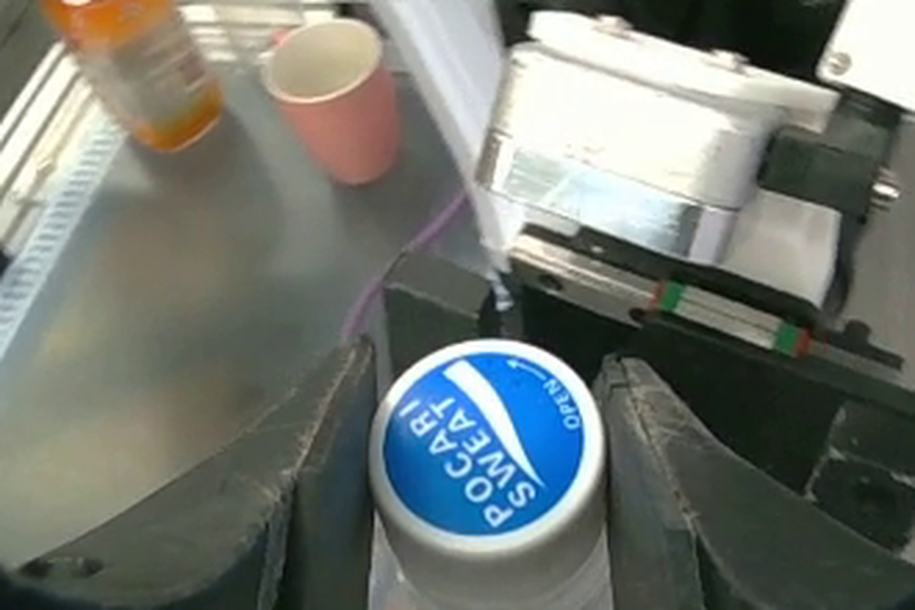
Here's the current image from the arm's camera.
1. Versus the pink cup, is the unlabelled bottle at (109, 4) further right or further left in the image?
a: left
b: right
a
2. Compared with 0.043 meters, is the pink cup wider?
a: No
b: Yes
b
